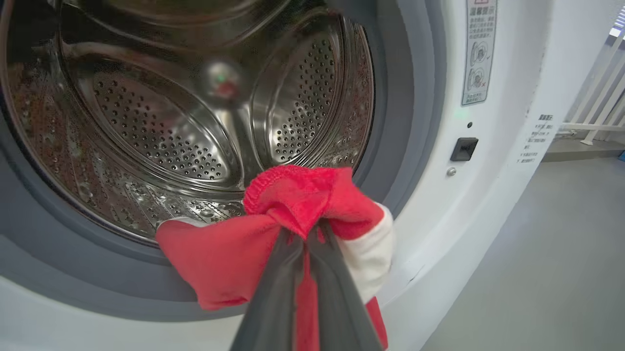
For the log: distance between the surface at (x=464, y=222) and the surface at (x=420, y=186)? A rough figure will do. Reply in plain English.
Just about 0.07m.
Which object lies further away from the lens, the surface at (x=462, y=112) or the surface at (x=504, y=204)? Reply in plain English.
That would be the surface at (x=504, y=204).
How far away from the viewer does the surface at (x=319, y=141) sit? A rough figure will do. Reply in plain English.
I'd say 0.56m.
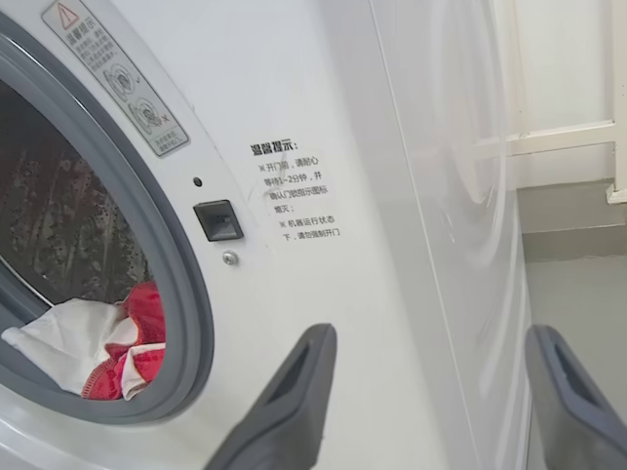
For the log: distance between the surface at (x=410, y=376) and the surface at (x=168, y=192)? A rough figure will do. Reply in plain English.
Just about 0.16m.
Which object lies further away from the lens, the surface at (x=8, y=2) or the surface at (x=73, y=227)? Reply in plain English.
That would be the surface at (x=73, y=227).
How far away from the viewer does the surface at (x=410, y=376) sit? A rough figure will do. Reply in plain English.
I'd say 0.24m.
